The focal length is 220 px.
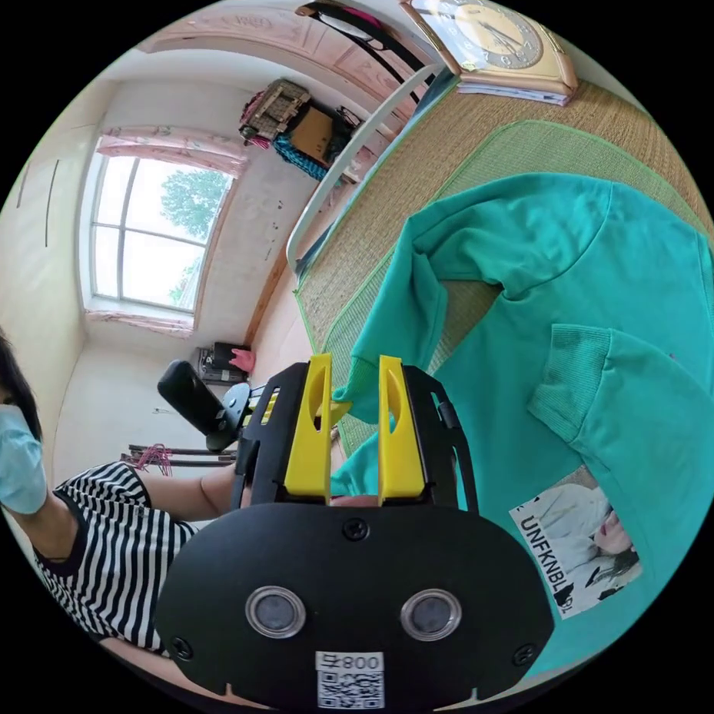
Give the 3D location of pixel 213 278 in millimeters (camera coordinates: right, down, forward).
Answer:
(-1927, -1067, 2415)

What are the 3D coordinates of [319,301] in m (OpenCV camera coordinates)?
(-0.089, -0.132, 0.500)

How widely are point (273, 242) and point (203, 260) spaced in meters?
0.98

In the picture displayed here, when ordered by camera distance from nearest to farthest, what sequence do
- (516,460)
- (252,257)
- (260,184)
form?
(516,460) → (260,184) → (252,257)

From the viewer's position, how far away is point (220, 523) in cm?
4.0

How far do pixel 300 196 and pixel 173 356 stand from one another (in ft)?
10.49

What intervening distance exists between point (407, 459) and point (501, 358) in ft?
0.56

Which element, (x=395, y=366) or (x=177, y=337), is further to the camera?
(x=177, y=337)

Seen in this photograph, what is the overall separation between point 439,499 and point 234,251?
3051mm

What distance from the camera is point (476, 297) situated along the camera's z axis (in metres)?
0.22

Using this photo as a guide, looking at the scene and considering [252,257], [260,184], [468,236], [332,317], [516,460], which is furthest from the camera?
[252,257]

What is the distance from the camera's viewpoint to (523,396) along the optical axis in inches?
6.49

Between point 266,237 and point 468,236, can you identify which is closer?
point 468,236

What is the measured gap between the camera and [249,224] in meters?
2.10

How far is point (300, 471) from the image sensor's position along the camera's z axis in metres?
0.06

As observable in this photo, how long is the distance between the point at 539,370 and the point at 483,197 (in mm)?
219

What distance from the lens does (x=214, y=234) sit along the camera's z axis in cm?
200.5

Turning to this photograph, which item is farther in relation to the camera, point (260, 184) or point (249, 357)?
point (249, 357)

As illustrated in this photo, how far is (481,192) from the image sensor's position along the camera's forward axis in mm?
201

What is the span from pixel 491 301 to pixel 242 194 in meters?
2.75

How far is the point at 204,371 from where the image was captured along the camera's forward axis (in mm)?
2863

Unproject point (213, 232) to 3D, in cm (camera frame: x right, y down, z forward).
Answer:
(-171.1, -150.5, 199.2)

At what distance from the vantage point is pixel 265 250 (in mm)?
2444
